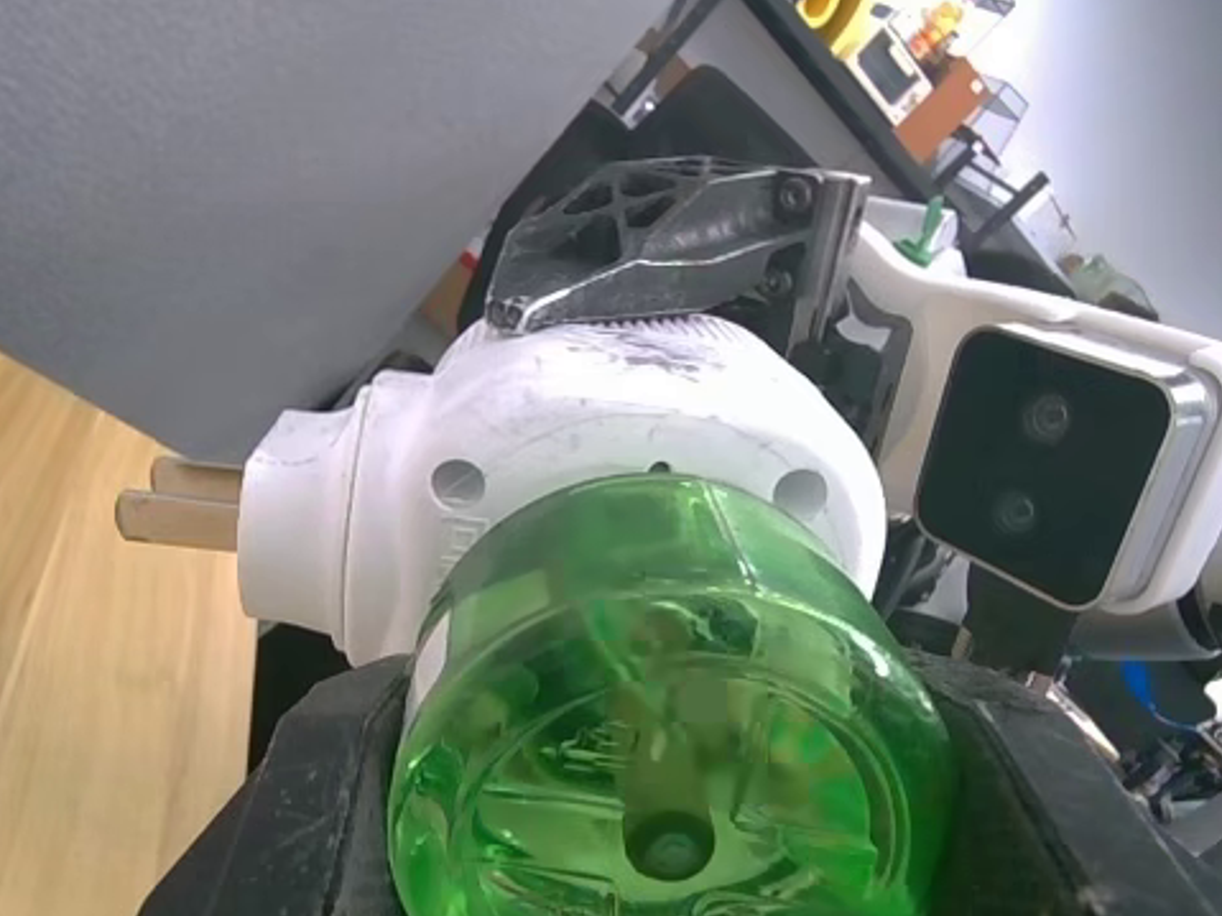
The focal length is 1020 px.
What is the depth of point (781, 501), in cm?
10.8
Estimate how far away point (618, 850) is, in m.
0.077
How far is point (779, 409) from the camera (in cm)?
10.4
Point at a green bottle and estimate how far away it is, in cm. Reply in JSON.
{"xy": [674, 776], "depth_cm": 7.4}
